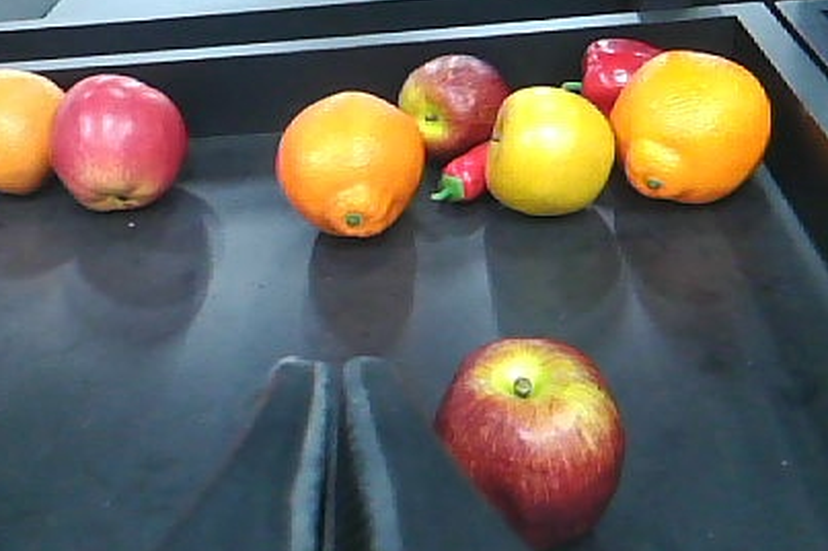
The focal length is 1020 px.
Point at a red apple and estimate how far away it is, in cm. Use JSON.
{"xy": [531, 424], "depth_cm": 39.3}
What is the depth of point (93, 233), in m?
0.724
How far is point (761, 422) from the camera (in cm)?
47.9
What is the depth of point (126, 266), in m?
0.676
